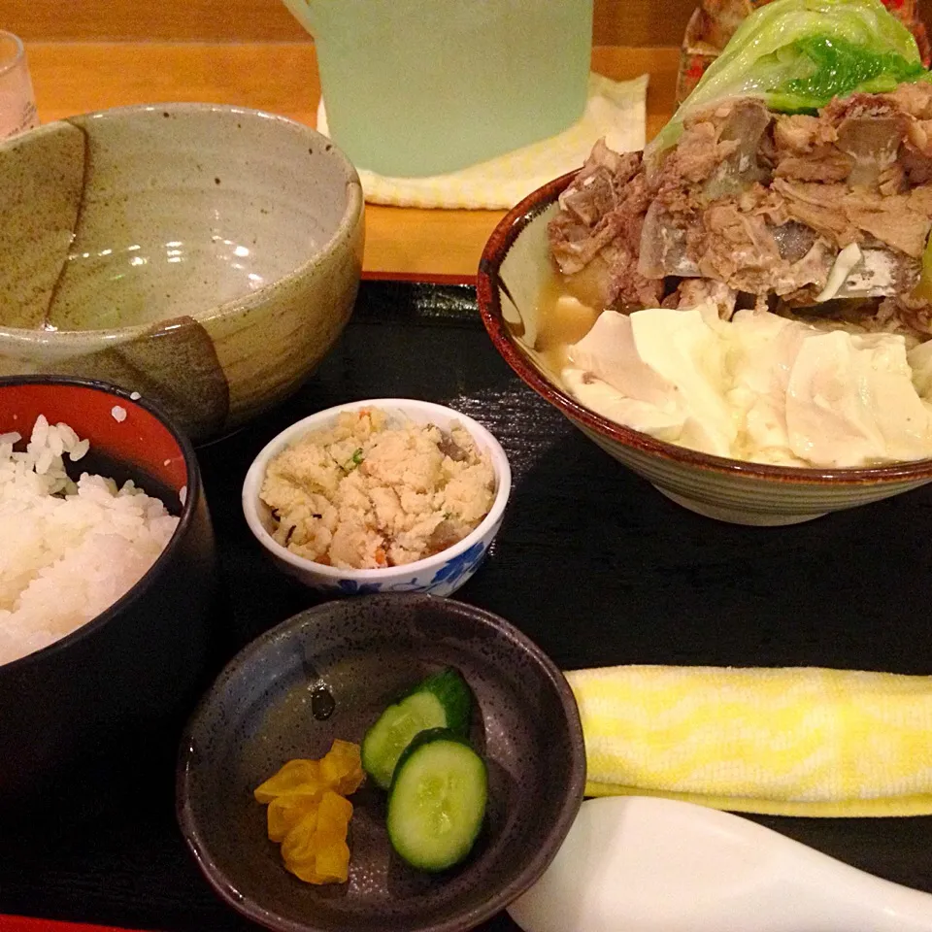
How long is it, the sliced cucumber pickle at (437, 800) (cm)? 3.9
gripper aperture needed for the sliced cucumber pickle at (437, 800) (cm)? 2.7
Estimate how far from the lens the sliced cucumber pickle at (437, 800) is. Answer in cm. 37.1
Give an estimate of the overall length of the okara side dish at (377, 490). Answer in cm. 7.7
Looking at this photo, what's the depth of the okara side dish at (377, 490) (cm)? 44.4
